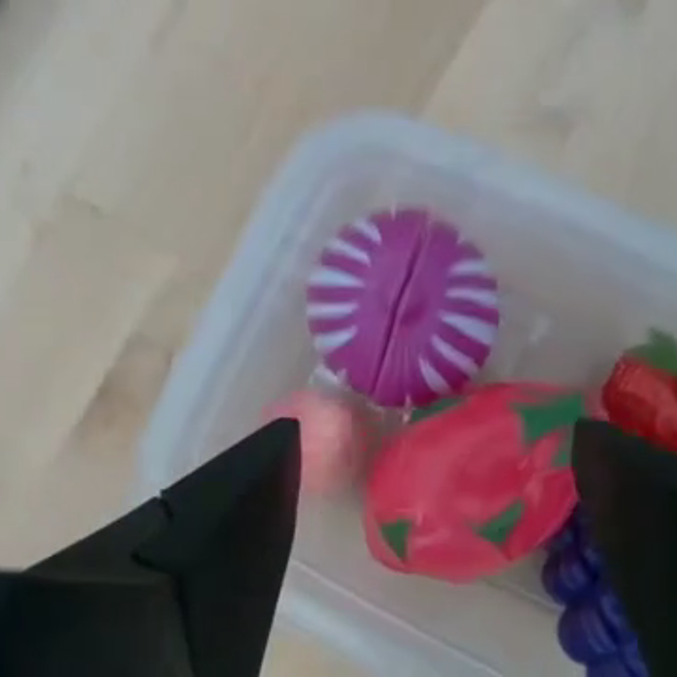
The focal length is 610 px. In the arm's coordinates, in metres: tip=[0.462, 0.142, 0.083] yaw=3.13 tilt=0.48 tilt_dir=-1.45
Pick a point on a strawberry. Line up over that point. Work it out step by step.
Strawberry: pixel (664, 393)
Where the gripper would land: (440, 443)
Gap right in the image ~ 0.061 m
Gap up in the image ~ 0.013 m
Image right, in the arm's axes = (cos(yaw), sin(yaw)) = (cos(3.13), sin(3.13)) = (-1.000, 0.012)
Image up, in the arm's axes = (-sin(yaw), cos(yaw)) = (-0.012, -1.000)
Move = gap right * image right + gap up * image up = 0.061 * (-1.000, 0.012) + 0.013 * (-0.012, -1.000) = (-0.061, -0.012) m
Target = tip + move = (0.462, 0.142) + (-0.061, -0.012) = (0.401, 0.130) m
Distance to move = sqrt((-0.061)**2 + (-0.012)**2) = 0.062 m
Already lined up (within 0.02 m)? 0.062 >= 0.02, so no
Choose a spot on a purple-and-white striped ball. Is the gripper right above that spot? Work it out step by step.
Purple-and-white striped ball: pixel (401, 284)
Where the gripper would land: (440, 443)
Gap right in the image ~ -0.008 m
Gap up in the image ~ 0.040 m
Image right, in the arm's axes = (cos(yaw), sin(yaw)) = (cos(3.13), sin(3.13)) = (-1.000, 0.012)
Image up, in the arm's axes = (-sin(yaw), cos(yaw)) = (-0.012, -1.000)
Move = gap right * image right + gap up * image up = -0.008 * (-1.000, 0.012) + 0.040 * (-0.012, -1.000) = (0.008, -0.040) m
Target = tip + move = (0.462, 0.142) + (0.008, -0.040) = (0.470, 0.102) m
Distance to move = sqrt(0.008**2 + (-0.040)**2) = 0.041 m
Lined up (within 0.02 m)? 0.041 >= 0.02, so no
